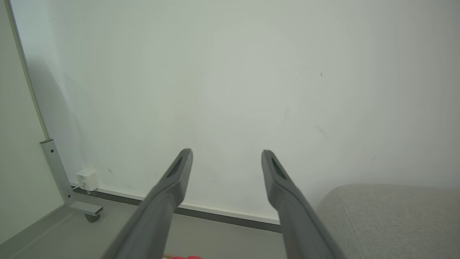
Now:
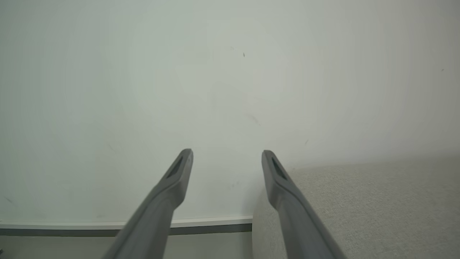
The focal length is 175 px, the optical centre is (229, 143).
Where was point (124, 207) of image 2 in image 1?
[197, 192]
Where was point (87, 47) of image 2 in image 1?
[194, 66]
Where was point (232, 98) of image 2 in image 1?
[304, 111]
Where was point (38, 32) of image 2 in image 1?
[160, 53]
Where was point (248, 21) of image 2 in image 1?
[329, 46]
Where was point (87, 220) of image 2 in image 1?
hidden
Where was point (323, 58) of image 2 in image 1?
[400, 80]
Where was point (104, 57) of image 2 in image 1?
[205, 73]
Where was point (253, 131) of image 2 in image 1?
[320, 143]
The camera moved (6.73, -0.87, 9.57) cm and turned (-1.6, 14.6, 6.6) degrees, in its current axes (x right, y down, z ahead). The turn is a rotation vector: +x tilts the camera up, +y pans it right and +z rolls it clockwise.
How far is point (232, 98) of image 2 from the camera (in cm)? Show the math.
In image 1: (304, 111)
Lens distortion: small
Corrected for the turn = (304, 111) rotated by (1.6, -14.6, -6.6) degrees = (252, 103)
Parallax in x = 252 - 232 = 20 px
Pixels from centre = 252 - 229 = 23 px
Depth = (focal length * move right - pixels from centre * move ahead) / parallax = (175 * 6.73 - 23 * 9.57) / 20 = (1177.75 - 220.11) / 20 = 957.64 / 20 = 47.9 cm
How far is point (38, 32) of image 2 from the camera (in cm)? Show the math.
In image 1: (160, 53)
Lens distortion: too large to triangulate
Depth by eye ≈ 39.8 cm
